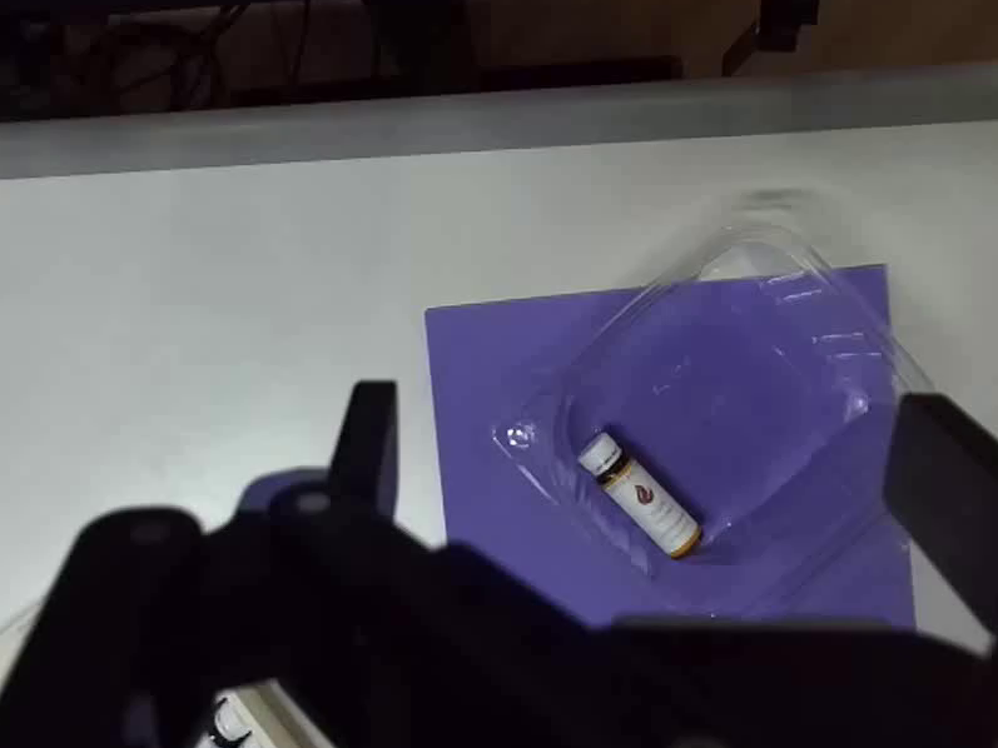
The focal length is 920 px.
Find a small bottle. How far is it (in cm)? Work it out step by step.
Pixel: (612, 467)
Edge pixels: (589, 443), (693, 549)
Span in the image = sqrt((693 - 589)^2 + (549 - 443)^2) = 148 px
True span ≈ 8.1 cm
Distance from the camera = focal length * true span / span in the image = 920 * 8.1 / 148 = 50.4 cm
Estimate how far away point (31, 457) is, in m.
0.542
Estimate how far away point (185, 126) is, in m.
0.533
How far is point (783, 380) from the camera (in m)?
0.520
